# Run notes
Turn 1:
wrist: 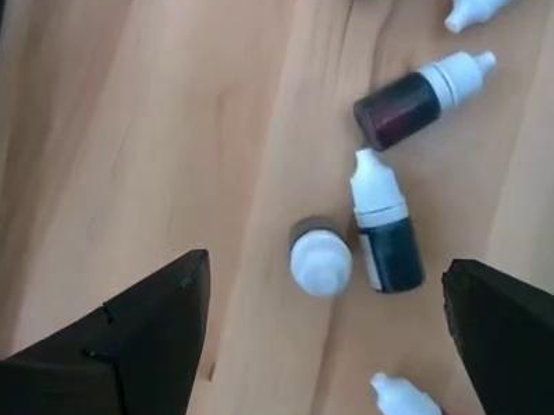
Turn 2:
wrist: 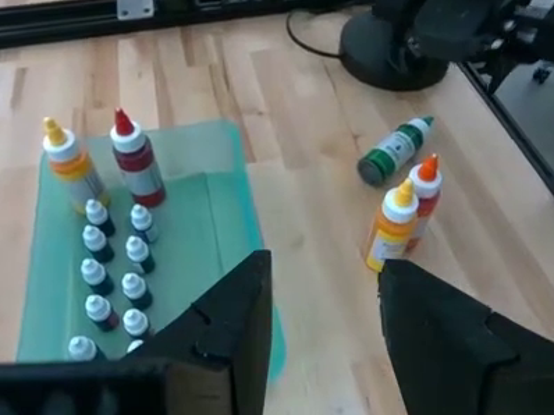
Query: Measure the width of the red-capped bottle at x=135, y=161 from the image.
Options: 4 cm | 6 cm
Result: 4 cm
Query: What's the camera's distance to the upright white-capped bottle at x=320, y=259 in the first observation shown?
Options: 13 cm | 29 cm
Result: 13 cm
